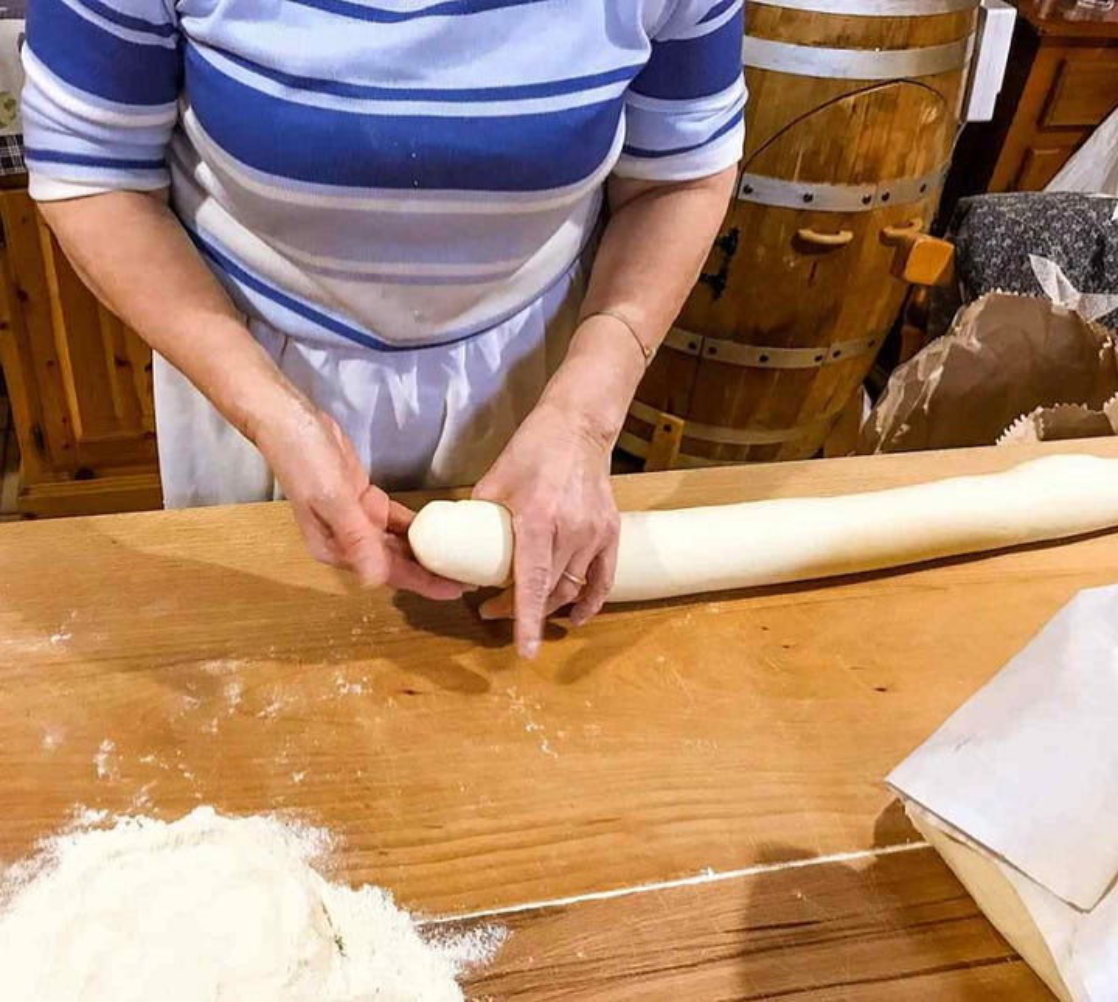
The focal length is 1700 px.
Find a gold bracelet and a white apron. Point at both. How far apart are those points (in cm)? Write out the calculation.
Gold bracelet: at (628, 328), depth ≈ 129.5 cm
White apron: at (378, 406), depth ≈ 135.1 cm
Gap in the image plane ≈ 20.5 cm
Depth gap = 135.1 - 129.5 = 5.6 cm
Distance = √(gap in the image plane² + depth gap²) = √(20.5² + 5.6²) = 21.3 cm
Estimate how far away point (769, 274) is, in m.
1.976
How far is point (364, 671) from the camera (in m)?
1.242
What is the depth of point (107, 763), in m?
1.169
